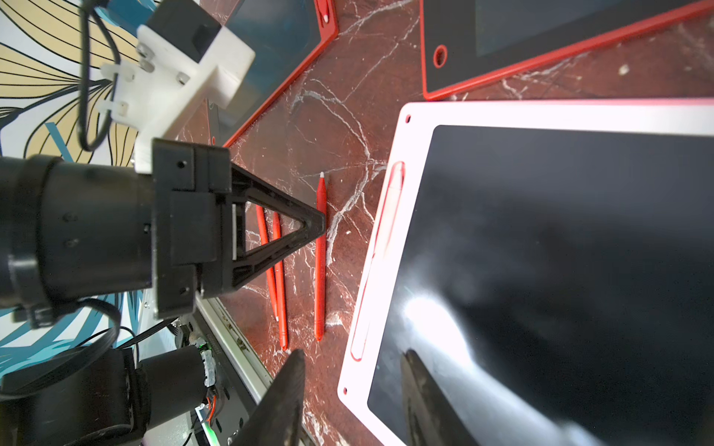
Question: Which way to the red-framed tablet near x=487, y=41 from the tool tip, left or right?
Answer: Right.

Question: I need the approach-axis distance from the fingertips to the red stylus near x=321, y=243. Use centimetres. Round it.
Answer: About 10 cm.

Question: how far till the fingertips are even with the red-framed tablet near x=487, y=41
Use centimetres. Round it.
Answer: About 8 cm.

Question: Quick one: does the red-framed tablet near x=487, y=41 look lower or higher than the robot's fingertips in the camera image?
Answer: Higher.

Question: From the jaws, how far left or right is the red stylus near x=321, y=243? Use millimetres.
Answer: Left: 24 mm.

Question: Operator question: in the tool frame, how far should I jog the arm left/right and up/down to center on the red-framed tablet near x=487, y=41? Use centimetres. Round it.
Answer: Right: 7 cm and up: 11 cm.

